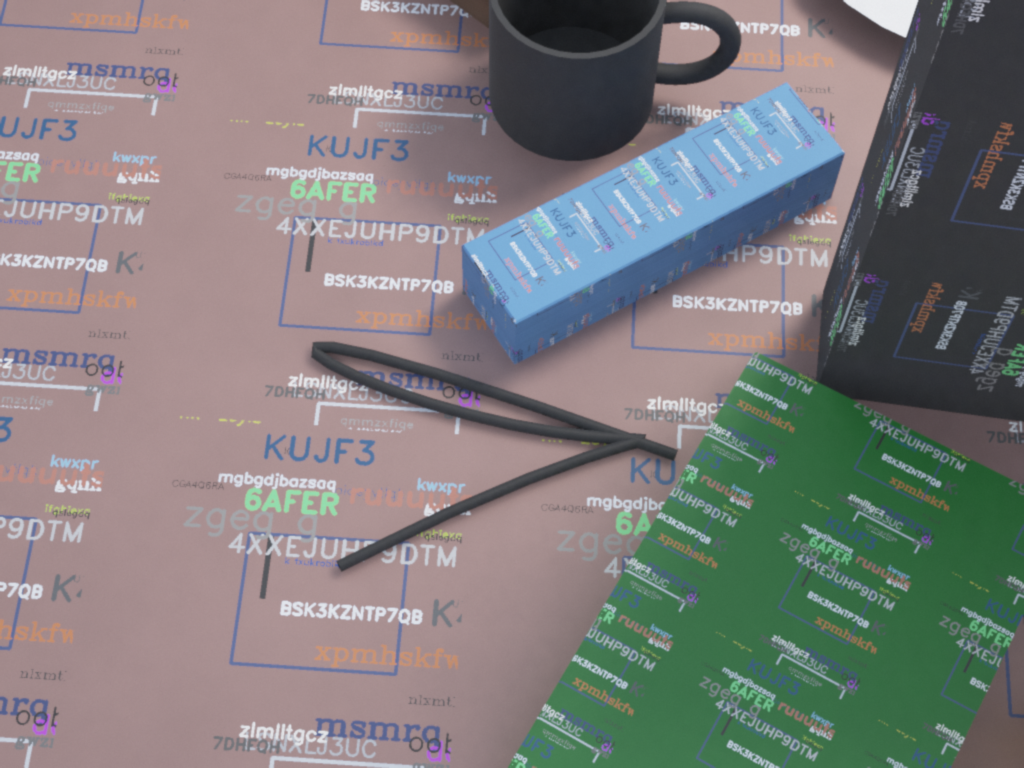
Give me the range from the camera to the mug near [593, 85]. (Unit: cm) Return JSON.
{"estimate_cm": 78.7}
Does the box near [649, 221] fall at a range of less than 50 cm from the camera? Return JSON.
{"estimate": false}
What's the depth to the spot at pixel [931, 255] in cm? Return JSON.
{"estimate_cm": 67.1}
Tell me if the spot at pixel [556, 246] is beyond 50 cm from the camera. Return JSON.
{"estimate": true}
